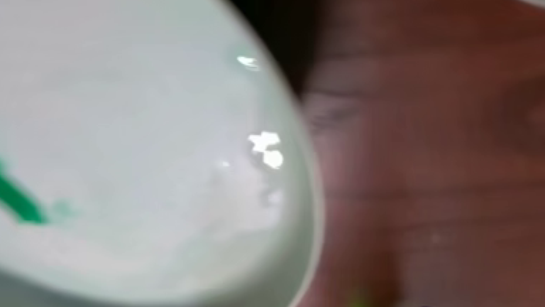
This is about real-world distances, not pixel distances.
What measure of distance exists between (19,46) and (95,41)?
0.025 metres

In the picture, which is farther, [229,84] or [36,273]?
[36,273]

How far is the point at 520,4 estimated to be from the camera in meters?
0.148

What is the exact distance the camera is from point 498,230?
20.7 cm

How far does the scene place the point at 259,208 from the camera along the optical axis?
0.191 meters

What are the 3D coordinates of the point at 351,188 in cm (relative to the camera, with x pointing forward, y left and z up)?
(19.5, -3.4, -1.5)

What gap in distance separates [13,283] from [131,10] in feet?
0.478

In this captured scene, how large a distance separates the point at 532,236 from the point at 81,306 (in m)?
0.218

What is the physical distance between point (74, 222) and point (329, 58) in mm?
126

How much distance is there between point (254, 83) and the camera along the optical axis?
0.161 meters

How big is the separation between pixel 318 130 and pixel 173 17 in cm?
6.6

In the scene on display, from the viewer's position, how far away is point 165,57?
0.157 m

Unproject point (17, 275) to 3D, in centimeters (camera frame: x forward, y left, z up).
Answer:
(21.6, 11.6, -5.6)

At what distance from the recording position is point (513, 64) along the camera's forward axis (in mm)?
159

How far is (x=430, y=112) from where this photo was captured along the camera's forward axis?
17.2 cm

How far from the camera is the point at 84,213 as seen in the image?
0.196 m

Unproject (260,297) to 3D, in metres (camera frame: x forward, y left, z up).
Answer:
(0.202, 0.005, -0.064)

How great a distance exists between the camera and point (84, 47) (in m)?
0.157

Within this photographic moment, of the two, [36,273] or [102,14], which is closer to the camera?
[102,14]

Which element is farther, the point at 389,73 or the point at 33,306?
the point at 33,306

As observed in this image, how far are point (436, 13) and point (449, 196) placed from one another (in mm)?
83
